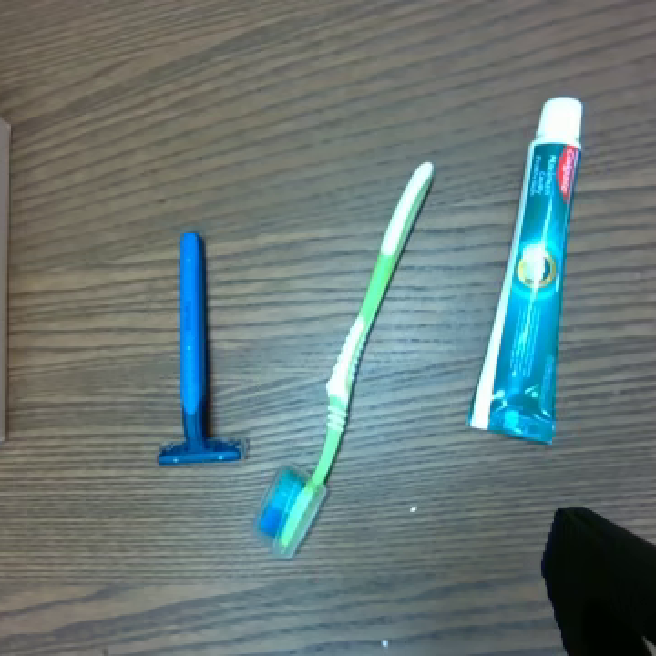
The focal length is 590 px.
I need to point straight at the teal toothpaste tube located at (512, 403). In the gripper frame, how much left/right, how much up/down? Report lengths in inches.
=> right: 4.1in and down: 2.3in
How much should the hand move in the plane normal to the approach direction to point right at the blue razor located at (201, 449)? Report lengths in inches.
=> left: 1.0in and down: 3.7in
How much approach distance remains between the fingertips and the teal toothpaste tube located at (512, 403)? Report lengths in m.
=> about 0.136m
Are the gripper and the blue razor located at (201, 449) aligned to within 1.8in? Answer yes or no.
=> no
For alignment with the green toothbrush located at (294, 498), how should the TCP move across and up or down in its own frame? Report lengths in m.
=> right: 0.016m and down: 0.104m
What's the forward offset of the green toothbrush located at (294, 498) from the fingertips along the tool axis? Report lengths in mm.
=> about 132mm
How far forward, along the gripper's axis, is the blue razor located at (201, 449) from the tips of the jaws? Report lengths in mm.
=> about 152mm
